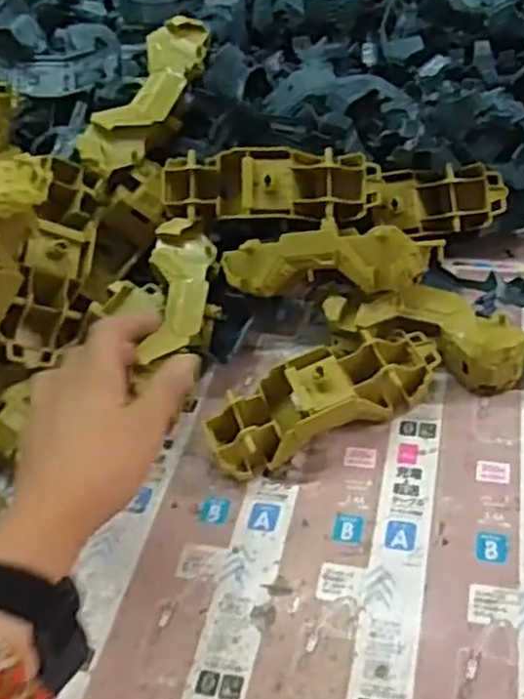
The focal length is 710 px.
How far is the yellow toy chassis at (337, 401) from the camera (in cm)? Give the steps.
Edge pixels: (210, 447), (436, 345)
Actual span ≈ 18.3 cm
Apparent span = sqrt((436 - 210)^2 + (447 - 345)^2) = 248 px
Depth = focal length * actual span / apparent span = 710 * 18.3 / 248 = 52.4 cm
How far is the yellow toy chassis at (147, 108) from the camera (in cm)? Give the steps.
Edge pixels: (199, 20), (91, 171)
Actual span ≈ 15.8 cm
Apparent span = sqrt((199 - 91)^2 + (171 - 20)^2) = 186 px
Depth = focal length * actual span / apparent span = 710 * 15.8 / 186 = 60.3 cm
